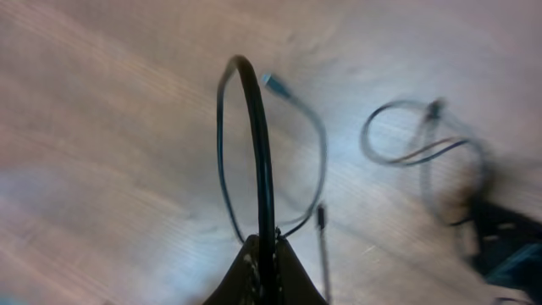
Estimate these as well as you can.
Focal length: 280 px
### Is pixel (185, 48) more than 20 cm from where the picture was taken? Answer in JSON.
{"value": true}

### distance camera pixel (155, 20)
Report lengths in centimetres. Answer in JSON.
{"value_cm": 37.2}

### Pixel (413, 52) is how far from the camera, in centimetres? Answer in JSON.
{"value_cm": 34.9}

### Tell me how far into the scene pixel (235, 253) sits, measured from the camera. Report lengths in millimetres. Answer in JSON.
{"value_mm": 395}

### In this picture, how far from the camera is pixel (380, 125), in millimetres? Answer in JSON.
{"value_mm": 361}

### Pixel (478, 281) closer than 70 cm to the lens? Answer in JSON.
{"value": true}

